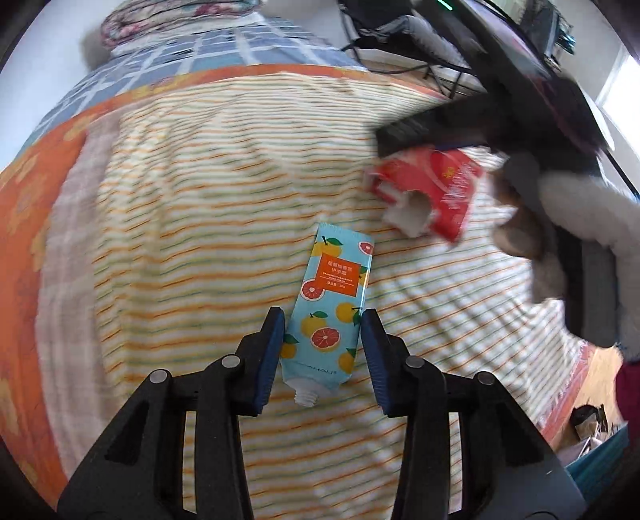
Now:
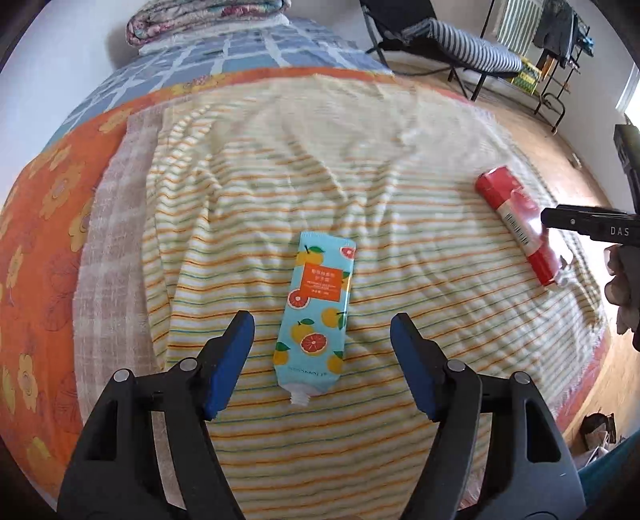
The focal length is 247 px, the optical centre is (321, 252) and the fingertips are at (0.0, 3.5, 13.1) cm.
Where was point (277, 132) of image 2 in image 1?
[236, 134]
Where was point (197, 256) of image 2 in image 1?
[146, 278]
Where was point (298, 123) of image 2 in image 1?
[259, 124]
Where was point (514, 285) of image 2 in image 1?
[499, 294]
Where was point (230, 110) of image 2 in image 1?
[188, 113]
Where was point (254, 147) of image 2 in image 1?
[210, 152]
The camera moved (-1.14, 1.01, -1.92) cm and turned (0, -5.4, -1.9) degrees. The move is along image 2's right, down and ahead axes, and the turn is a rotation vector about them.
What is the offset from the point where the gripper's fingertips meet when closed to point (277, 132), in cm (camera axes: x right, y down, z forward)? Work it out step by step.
Match in image 1: (236, 134)
Lens distortion: too large to triangulate
Depth ≈ 21.7 cm
Right of the camera ≈ -4.2 cm
Down from the camera ≈ -11.7 cm
From the fingertips = (right, down, depth) - fingertips = (-4.2, -11.7, 21.7) - (0.0, 3.5, 13.1) = (-4.2, -15.2, 8.6) cm
Between the fingers? no
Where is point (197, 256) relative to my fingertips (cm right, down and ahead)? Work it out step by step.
Match in image 1: (146, 278)
Lens distortion: too large to triangulate
Depth ≈ 14.9 cm
Right of the camera ≈ -8.2 cm
Down from the camera ≈ 0.2 cm
From the fingertips = (right, down, depth) - fingertips = (-8.2, 0.2, 14.9) - (0.0, 3.5, 13.1) = (-8.2, -3.3, 1.8) cm
Between the fingers? no
